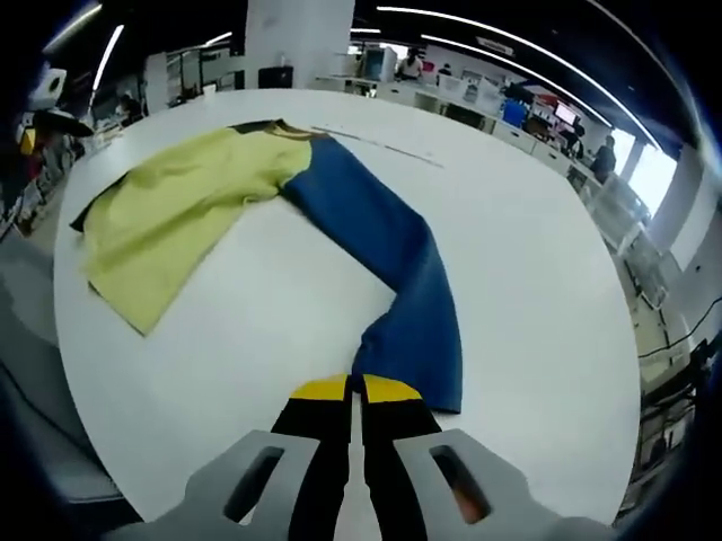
From the viewpoint of this photo, pixel (485, 351) is 6.0 inches away.
Comparing how far pixel (210, 397) and pixel (481, 363) are from the camera, the farther is pixel (481, 363).
In camera coordinates, pixel (446, 373) has a depth of 5.3 inches.
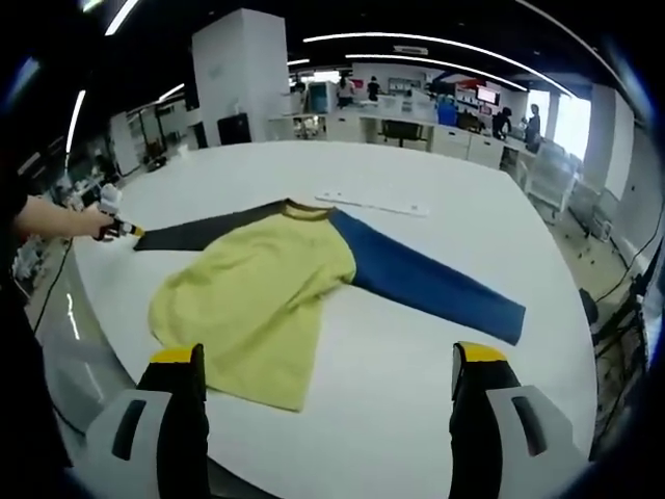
From the viewpoint of this photo, pixel (240, 321) is 11.5 inches away.
Comparing how far pixel (477, 162) and pixel (266, 79) are from the camera, the farther is pixel (266, 79).
In camera coordinates, pixel (268, 165) has a depth of 31.5 inches.
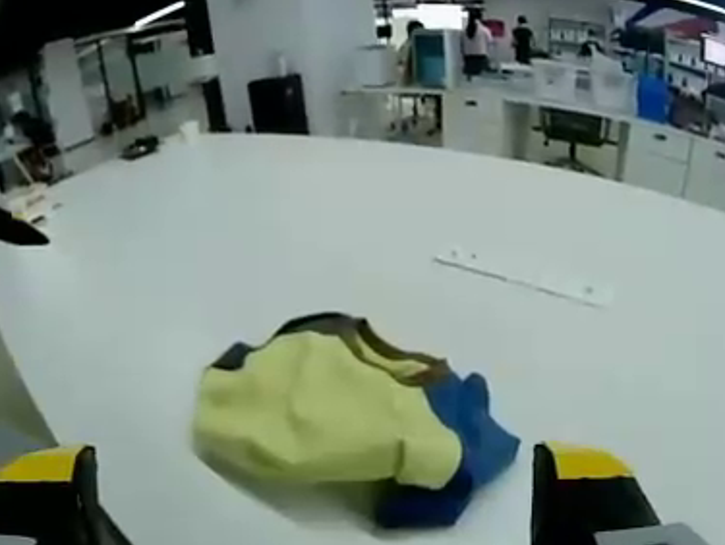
From the viewpoint of this photo, pixel (354, 219) is 31.8 inches away.
Comparing how far pixel (337, 41) and pixel (138, 198) are from the camera, the farther is pixel (337, 41).
In camera coordinates, pixel (389, 200) has a depth of 34.8 inches.
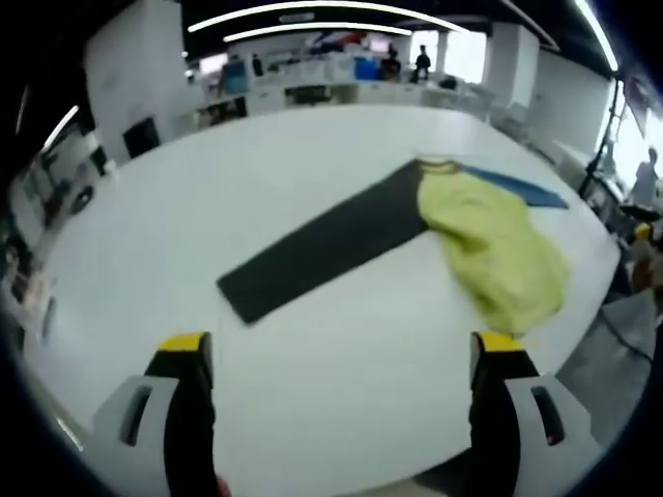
From the viewpoint of this photo, pixel (257, 91) is 66.0 inches away.
Comparing how far pixel (365, 175) and pixel (256, 127) are from the camera, the farther is pixel (256, 127).
In camera coordinates, pixel (348, 361) has a depth of 8.2 inches.
